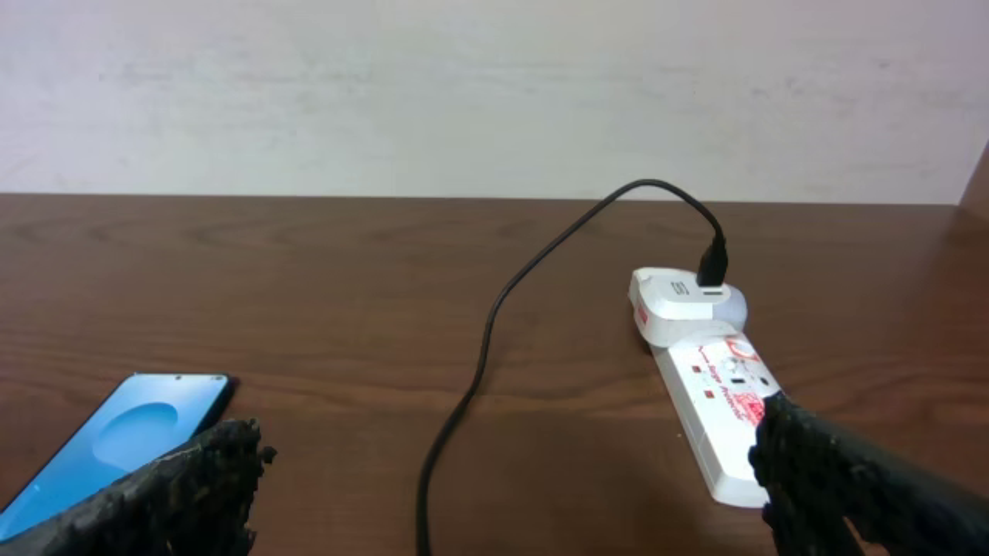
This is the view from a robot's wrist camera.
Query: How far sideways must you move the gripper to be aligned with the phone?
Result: 20.8 cm left
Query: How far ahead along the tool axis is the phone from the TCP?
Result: 17.5 cm
